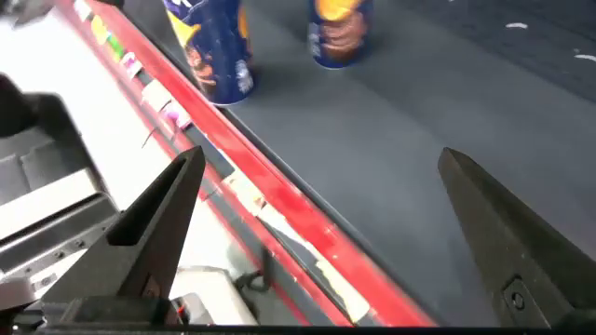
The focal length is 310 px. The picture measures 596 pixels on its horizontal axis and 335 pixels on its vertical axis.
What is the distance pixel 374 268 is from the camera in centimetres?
23.3

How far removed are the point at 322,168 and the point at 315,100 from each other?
0.272ft

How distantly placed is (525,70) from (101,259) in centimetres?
42.4

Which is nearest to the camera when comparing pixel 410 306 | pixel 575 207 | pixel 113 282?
pixel 113 282

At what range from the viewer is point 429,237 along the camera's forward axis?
0.800ft

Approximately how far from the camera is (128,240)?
3.29 inches

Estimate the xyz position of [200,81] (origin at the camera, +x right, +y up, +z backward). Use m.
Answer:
(-0.092, 0.081, -0.283)

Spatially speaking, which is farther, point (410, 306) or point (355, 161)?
point (355, 161)

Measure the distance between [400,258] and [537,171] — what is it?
15.8 cm

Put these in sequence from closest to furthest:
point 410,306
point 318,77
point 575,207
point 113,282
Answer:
point 113,282 < point 410,306 < point 575,207 < point 318,77

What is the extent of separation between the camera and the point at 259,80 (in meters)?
0.336

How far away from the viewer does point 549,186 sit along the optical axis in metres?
0.267

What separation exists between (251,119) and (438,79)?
20.8cm

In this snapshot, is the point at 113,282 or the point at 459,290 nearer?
the point at 113,282

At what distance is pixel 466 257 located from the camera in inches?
9.29

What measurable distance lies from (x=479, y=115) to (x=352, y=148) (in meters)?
0.138

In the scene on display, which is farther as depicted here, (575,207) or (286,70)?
(286,70)

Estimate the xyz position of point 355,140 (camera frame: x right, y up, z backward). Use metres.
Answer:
(0.054, 0.026, -0.292)

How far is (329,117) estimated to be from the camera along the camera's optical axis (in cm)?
30.7

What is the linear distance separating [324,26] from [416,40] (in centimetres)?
13.2

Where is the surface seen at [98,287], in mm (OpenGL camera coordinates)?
(-45, -27, -67)

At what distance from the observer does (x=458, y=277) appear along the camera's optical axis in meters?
0.228

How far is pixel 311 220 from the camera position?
0.845 ft
